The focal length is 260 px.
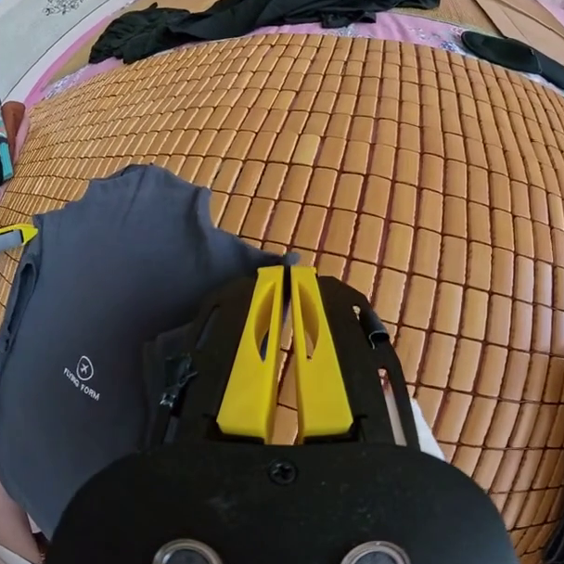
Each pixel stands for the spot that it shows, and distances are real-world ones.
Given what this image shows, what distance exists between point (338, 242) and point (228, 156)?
14.0cm

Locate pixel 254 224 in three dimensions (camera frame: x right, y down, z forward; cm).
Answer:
(-2.2, -4.6, 20.9)

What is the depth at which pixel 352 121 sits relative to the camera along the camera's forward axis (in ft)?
0.726

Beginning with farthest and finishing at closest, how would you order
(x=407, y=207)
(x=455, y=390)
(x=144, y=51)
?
(x=144, y=51) > (x=407, y=207) > (x=455, y=390)

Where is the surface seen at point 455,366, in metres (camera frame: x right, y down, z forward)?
(0.120, 0.060, 0.154)

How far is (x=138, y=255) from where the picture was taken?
0.224 metres

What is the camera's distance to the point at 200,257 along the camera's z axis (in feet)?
0.684

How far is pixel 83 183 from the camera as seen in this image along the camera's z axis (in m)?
0.284

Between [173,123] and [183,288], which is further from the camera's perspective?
[173,123]

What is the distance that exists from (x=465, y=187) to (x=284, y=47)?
12.12 inches

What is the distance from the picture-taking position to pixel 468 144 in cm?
19.1

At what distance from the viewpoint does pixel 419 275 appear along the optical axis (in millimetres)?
175

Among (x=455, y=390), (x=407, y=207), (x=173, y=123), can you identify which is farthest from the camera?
(x=173, y=123)

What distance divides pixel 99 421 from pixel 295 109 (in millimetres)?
363

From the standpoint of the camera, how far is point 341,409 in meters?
0.063

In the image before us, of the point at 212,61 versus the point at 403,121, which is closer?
the point at 403,121

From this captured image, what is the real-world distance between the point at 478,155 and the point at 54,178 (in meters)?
0.578

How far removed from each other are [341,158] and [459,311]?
157 mm

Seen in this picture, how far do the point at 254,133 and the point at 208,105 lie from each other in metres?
0.092

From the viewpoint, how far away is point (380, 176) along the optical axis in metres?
0.199

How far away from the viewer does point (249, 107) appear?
9.94 inches

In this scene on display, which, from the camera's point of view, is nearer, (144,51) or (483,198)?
(483,198)

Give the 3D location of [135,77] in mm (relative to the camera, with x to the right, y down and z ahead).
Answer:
(-272, -374, 346)
